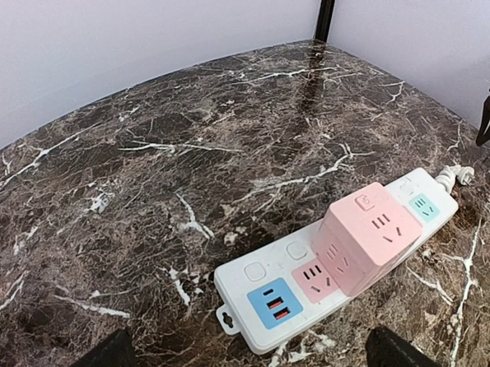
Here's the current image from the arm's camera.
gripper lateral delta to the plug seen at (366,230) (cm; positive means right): 8.1
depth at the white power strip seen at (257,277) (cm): 22.2
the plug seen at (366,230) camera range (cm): 18.6
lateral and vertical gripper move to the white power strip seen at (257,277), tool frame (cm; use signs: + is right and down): 0.5, 6.2
